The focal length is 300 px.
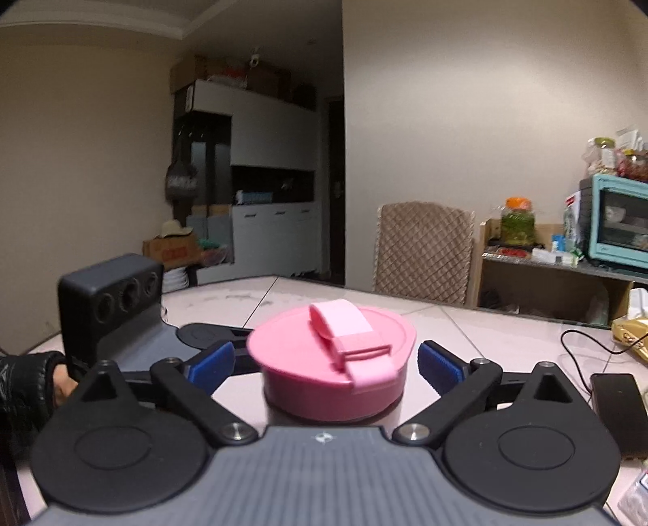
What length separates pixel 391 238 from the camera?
124.2 centimetres

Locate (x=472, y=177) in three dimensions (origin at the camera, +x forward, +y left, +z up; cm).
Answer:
(113.1, -62.8, 40.8)

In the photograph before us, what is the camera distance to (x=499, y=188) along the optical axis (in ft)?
3.516

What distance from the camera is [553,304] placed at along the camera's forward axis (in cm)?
95.8

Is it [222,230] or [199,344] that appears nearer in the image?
[199,344]

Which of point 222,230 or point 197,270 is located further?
point 222,230

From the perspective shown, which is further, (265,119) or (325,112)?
(325,112)

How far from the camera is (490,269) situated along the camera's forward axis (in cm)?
108.4

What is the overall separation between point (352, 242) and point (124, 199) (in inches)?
67.72

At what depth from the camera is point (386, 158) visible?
1343mm

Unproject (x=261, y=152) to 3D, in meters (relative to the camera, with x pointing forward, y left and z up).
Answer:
(2.481, 0.571, 1.066)

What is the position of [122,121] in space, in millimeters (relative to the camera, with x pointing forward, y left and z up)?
(1677, 1528, 1141)

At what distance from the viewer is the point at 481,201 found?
44.63 inches

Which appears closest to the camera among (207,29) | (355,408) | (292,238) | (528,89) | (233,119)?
(355,408)

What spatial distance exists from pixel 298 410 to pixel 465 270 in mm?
1111

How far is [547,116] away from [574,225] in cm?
50.3

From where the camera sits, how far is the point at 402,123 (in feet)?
4.117

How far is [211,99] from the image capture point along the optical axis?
1.949m

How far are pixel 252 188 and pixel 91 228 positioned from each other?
151.2 cm

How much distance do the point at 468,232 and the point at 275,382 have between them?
112.5cm

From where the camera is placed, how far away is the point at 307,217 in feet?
10.192

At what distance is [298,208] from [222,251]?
0.977m

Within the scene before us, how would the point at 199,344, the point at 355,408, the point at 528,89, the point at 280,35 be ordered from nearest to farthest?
1. the point at 355,408
2. the point at 199,344
3. the point at 528,89
4. the point at 280,35
